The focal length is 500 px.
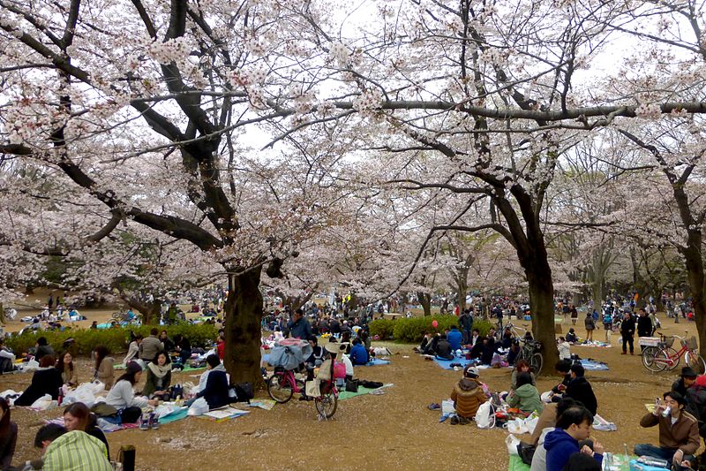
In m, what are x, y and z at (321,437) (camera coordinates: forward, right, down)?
(6.82, -0.43, 2.77)

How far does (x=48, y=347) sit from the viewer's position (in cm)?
1024

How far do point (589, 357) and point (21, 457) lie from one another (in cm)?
1397

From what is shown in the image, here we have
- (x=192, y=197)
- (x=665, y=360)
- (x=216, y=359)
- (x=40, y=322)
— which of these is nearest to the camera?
(x=216, y=359)

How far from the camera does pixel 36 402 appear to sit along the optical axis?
8.48 meters

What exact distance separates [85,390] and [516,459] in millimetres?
6848

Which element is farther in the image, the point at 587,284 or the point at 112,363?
the point at 587,284

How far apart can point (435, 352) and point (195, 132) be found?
31.8ft

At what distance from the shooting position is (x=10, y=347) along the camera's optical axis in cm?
1399

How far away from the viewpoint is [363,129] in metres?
10.3

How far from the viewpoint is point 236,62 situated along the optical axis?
329 inches

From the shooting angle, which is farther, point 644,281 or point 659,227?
point 644,281

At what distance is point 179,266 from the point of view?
1130 centimetres

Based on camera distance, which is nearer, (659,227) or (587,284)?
(659,227)

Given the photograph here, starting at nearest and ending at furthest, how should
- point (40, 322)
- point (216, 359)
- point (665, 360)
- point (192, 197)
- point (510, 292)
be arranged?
point (216, 359) < point (192, 197) < point (665, 360) < point (40, 322) < point (510, 292)

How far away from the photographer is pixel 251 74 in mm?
3986

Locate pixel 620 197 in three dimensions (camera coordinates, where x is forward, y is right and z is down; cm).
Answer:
(1430, 769, -109)

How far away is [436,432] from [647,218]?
885 centimetres

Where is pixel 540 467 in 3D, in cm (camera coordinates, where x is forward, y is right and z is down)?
(382, 144, 178)

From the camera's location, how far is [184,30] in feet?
22.7

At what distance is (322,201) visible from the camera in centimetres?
872

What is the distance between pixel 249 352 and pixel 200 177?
11.0ft

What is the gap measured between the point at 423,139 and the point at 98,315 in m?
30.2
